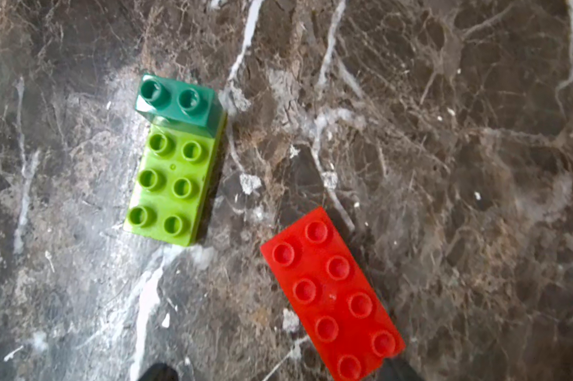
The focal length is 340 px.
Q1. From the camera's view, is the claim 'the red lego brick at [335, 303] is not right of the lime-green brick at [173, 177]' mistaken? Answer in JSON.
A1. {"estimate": "yes"}

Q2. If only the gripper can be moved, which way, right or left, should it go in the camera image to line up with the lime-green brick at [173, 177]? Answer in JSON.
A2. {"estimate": "left"}

